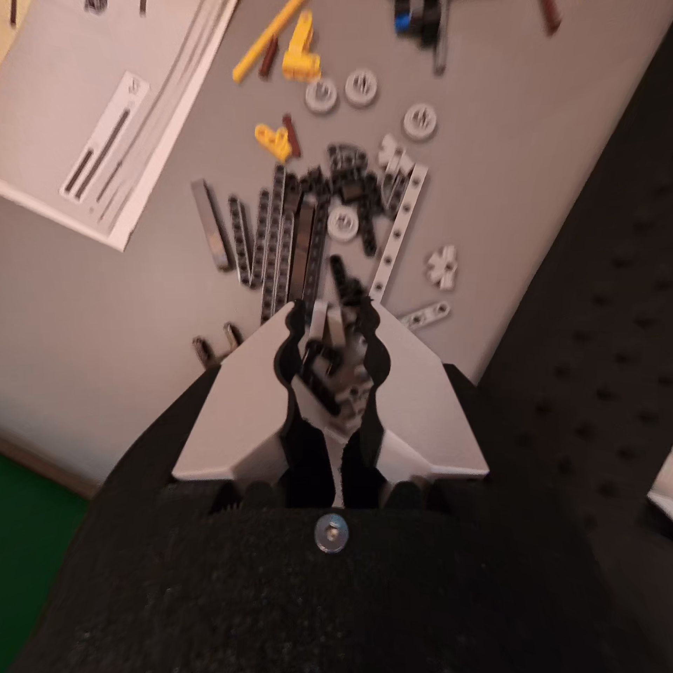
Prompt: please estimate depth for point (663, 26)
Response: 16.8 centimetres

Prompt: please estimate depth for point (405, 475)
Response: 6.8 centimetres

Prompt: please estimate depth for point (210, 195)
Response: 17.6 centimetres

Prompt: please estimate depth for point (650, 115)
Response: 15.4 centimetres

